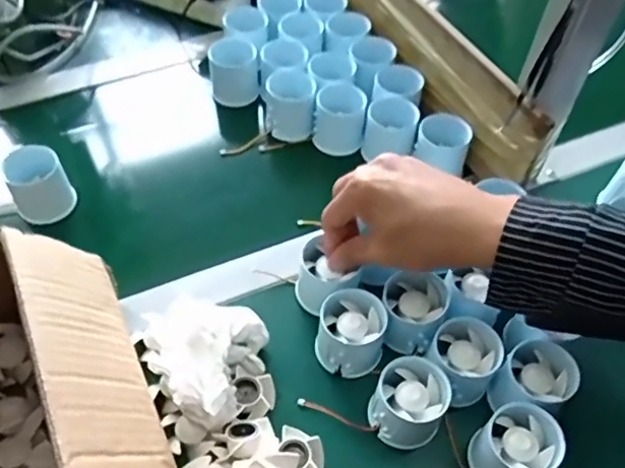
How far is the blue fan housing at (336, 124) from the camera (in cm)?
60.0
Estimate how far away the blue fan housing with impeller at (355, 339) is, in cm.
45.7
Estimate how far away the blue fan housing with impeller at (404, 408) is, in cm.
43.2
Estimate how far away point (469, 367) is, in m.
0.421
